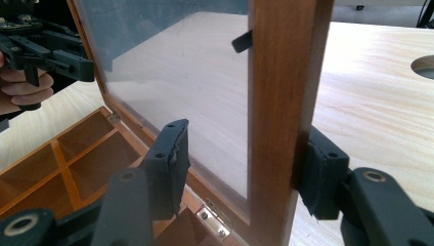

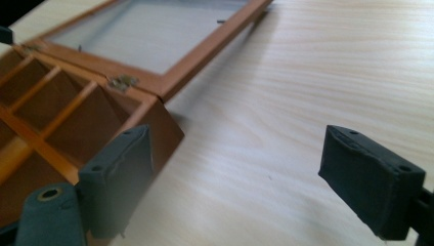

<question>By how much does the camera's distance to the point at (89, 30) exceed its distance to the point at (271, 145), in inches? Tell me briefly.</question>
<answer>Roughly 7.4 inches farther from the camera.</answer>
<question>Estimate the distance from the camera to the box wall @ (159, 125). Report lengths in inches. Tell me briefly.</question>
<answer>It's roughly 6.4 inches from the lens.</answer>
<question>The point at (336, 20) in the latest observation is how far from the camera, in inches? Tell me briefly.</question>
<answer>8.6 inches.</answer>
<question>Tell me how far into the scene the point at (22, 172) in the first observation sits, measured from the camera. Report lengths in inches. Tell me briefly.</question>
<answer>9.4 inches.</answer>
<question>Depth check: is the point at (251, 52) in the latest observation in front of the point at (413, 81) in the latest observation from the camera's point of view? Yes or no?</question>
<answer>no</answer>
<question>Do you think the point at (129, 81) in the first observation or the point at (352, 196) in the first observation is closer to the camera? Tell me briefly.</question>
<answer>The point at (352, 196) in the first observation is closer.</answer>
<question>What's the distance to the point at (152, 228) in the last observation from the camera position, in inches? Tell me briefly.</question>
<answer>Its depth is about 6.1 inches.</answer>
